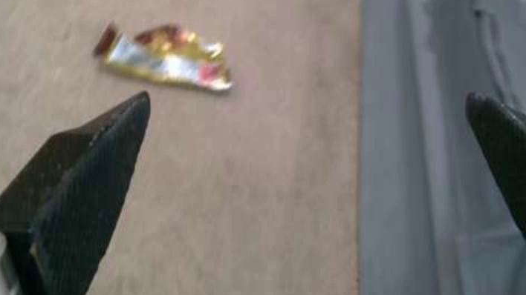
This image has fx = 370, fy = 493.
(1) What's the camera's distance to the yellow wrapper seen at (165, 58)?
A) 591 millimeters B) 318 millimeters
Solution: A)
